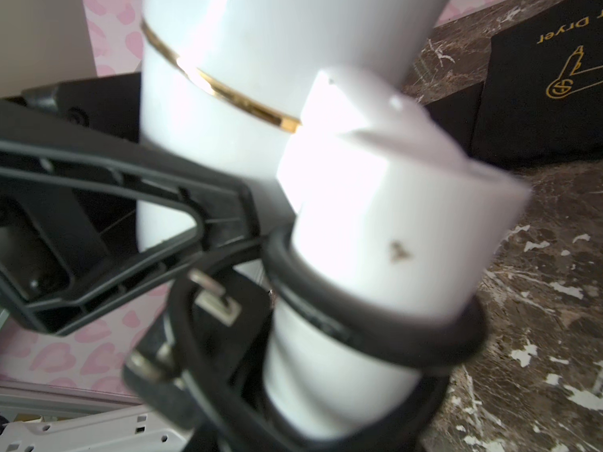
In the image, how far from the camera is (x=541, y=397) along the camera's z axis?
0.23 metres

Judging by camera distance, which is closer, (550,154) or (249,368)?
(249,368)

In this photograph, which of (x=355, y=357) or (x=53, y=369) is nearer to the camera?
(x=355, y=357)

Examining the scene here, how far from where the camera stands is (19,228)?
67 mm

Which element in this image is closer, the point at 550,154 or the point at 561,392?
the point at 561,392

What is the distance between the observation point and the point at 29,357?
1.561ft

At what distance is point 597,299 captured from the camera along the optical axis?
236 millimetres

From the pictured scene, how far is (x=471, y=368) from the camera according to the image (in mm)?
278

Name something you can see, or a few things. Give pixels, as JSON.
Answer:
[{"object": "black cord", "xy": [373, 336]}]

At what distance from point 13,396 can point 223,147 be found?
26.68 inches

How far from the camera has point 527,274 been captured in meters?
0.28

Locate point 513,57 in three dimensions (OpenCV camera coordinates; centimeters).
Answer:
(30.8, -22.8, 38.9)

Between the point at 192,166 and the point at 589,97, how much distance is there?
0.44 metres

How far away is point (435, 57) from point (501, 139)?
0.925 feet

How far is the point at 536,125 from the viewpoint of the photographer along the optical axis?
32.8 centimetres

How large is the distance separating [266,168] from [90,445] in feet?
1.12

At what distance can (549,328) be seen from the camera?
0.25 m

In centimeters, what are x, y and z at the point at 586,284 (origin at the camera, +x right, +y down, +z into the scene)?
(25.7, 4.9, 24.5)
